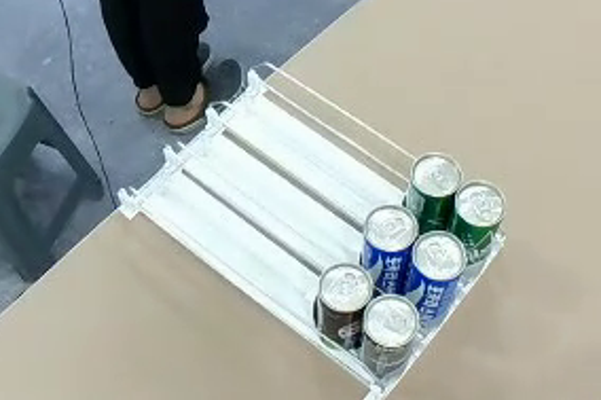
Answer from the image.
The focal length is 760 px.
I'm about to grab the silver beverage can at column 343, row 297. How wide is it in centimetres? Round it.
about 5 cm
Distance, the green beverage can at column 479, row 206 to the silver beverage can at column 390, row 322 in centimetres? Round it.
about 15 cm
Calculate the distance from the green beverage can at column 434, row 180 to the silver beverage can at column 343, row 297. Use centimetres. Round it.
about 15 cm
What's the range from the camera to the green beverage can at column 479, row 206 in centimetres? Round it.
about 73 cm
